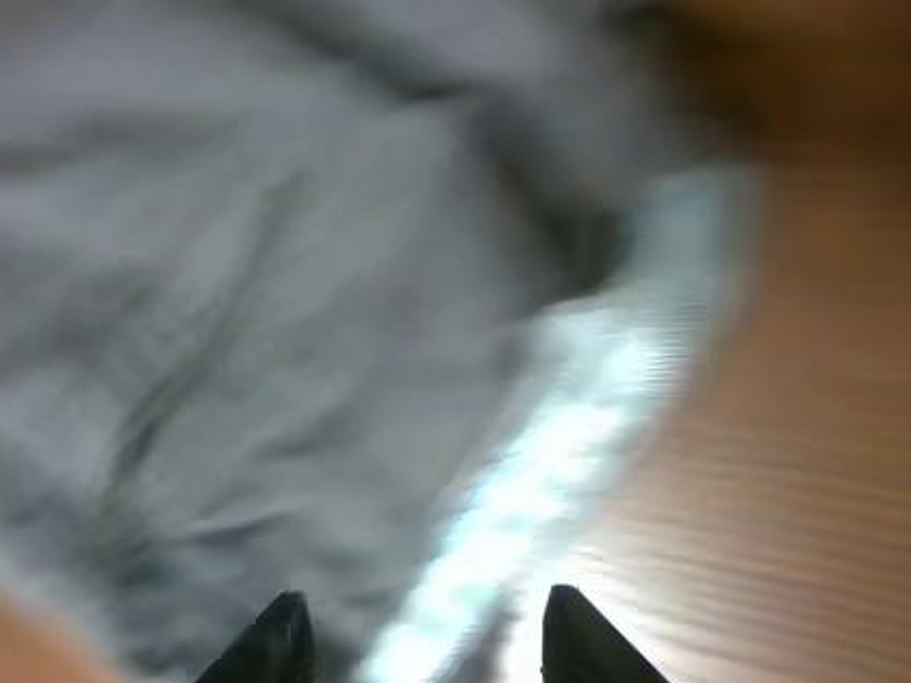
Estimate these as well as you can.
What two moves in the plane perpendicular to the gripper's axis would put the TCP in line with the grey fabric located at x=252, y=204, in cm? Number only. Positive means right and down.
[-6.0, -2.8]

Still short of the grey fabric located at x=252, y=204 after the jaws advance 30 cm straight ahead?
no

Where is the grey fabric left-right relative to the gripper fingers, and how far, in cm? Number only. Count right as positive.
-6.0

